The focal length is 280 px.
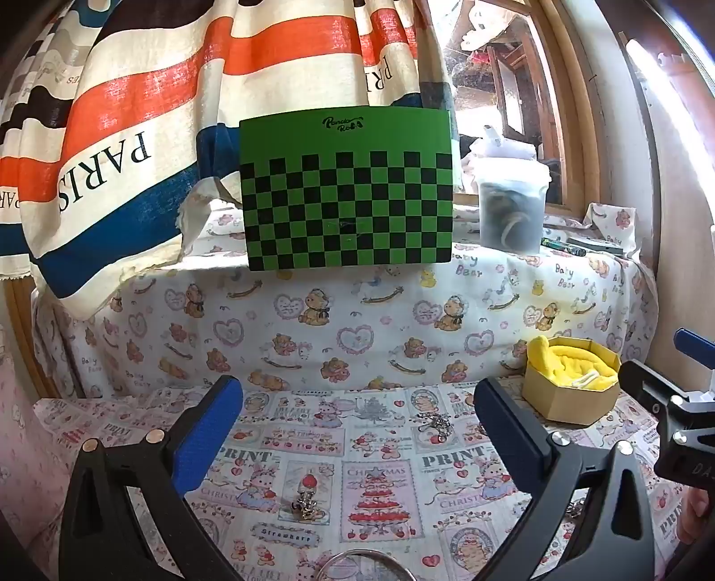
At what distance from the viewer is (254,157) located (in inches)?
7.36

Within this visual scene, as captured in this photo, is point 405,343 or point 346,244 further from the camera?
point 405,343

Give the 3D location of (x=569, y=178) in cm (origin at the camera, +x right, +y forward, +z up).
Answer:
(39.9, 36.0, 22.4)

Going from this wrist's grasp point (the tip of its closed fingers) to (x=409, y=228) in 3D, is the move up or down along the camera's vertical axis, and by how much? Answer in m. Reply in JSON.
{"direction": "up", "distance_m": 0.091}

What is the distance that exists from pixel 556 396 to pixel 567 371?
79 millimetres

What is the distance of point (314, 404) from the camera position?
0.259 metres

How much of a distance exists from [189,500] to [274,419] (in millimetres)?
117

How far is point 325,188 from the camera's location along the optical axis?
0.199m

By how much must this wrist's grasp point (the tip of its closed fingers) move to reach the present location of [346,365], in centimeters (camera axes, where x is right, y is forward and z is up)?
(-1.0, 14.7, -3.4)

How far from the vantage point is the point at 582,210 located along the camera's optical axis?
36.8 cm

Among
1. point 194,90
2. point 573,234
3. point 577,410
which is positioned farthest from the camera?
point 573,234

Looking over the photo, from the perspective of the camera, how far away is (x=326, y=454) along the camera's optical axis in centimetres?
19.7

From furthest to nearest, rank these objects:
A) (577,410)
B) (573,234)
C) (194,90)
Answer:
1. (573,234)
2. (194,90)
3. (577,410)

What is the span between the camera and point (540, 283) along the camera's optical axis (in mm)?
248

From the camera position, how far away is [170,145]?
211 millimetres

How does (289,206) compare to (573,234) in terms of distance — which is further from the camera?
(573,234)

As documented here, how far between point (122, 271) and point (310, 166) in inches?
9.96

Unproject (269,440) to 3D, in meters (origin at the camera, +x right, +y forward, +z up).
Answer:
(-0.074, 0.206, -0.123)

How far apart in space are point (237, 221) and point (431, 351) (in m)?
0.289

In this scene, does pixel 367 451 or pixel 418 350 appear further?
pixel 418 350

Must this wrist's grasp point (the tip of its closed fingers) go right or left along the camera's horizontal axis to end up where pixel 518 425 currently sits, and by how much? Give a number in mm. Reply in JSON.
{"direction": "right", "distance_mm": 51}

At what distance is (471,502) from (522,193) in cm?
28.7

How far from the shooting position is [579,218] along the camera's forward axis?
36.9cm

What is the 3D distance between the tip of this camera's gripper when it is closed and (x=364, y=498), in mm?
109

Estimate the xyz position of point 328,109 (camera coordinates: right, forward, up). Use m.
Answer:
(-0.021, 0.175, 0.146)

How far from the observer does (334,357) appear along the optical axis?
0.900 feet

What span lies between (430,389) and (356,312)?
11.6 cm
